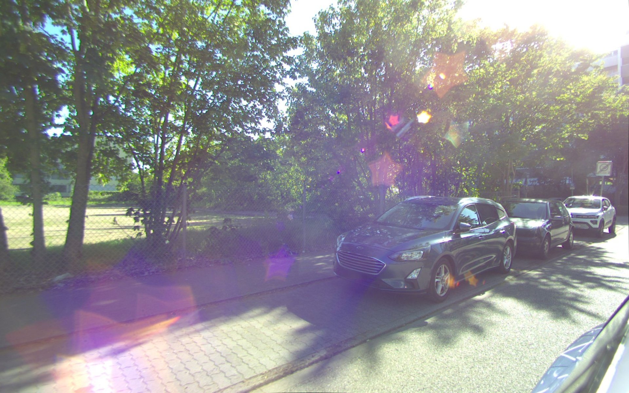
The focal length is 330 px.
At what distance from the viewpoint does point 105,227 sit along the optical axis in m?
15.7

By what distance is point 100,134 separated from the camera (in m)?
7.55

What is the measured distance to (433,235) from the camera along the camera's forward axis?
4836 millimetres

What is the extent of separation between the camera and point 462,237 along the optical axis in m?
5.08

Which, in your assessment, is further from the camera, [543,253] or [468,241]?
[543,253]

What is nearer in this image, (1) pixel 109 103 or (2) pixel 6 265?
(2) pixel 6 265

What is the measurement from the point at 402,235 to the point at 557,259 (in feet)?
17.9

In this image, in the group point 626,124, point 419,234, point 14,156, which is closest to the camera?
point 419,234

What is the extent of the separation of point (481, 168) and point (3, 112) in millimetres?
18086

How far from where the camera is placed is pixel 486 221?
19.4 feet

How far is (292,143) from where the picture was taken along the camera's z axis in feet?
39.2

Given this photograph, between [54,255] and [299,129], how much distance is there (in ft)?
20.5

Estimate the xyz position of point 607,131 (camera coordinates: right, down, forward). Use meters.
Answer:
(27.01, -5.38, 29.54)

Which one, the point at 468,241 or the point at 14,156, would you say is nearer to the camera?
the point at 468,241

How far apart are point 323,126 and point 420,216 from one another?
611 cm

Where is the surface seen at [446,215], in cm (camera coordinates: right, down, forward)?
(281, 46, 671)

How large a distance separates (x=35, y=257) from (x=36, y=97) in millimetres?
2884

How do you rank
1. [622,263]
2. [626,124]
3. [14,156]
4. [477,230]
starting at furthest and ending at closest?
[626,124], [622,263], [14,156], [477,230]

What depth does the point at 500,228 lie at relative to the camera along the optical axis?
242 inches

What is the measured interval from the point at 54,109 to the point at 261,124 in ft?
15.5

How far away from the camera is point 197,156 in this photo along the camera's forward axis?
787cm

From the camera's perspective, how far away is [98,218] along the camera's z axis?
70.1 feet

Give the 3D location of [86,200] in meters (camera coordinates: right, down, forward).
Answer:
(-3.96, 0.14, 5.75)
